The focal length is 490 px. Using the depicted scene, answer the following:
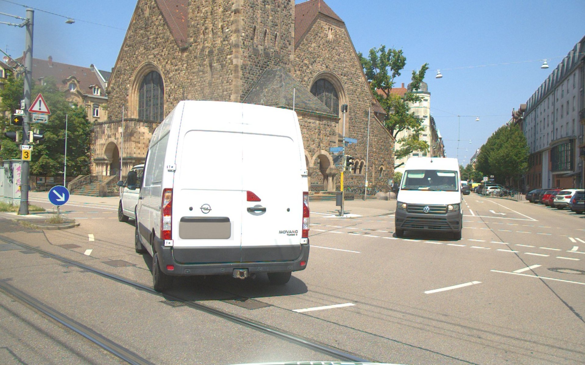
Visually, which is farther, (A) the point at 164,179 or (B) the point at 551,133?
(B) the point at 551,133

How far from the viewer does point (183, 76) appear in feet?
151

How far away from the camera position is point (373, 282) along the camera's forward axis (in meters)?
7.76

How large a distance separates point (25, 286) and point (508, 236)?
13838mm

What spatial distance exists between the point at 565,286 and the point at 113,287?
6904mm

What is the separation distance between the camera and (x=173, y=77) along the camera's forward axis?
47.1 meters

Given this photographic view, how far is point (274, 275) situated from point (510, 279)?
432 centimetres

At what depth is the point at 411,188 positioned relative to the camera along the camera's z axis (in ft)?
51.5

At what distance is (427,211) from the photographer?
15.0 m

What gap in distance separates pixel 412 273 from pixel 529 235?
9489 millimetres

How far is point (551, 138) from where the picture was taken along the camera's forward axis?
252ft

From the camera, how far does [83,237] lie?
41.8ft

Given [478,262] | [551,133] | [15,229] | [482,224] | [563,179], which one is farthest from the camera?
[551,133]

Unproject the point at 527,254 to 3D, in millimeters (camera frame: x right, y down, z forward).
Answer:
(5477, 1694, 11716)

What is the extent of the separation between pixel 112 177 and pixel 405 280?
40.8m

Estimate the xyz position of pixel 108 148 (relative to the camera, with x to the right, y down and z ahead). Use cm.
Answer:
(-1866, -291, 4876)

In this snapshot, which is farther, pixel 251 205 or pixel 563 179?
pixel 563 179

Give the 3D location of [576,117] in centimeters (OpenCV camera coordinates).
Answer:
(3435, -732, 6047)

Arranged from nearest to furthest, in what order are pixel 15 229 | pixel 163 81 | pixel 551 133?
pixel 15 229, pixel 163 81, pixel 551 133

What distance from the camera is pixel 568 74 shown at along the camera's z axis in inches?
2568

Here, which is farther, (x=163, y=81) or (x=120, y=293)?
(x=163, y=81)

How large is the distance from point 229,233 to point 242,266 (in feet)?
1.48

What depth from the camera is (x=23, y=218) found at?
17.9 metres
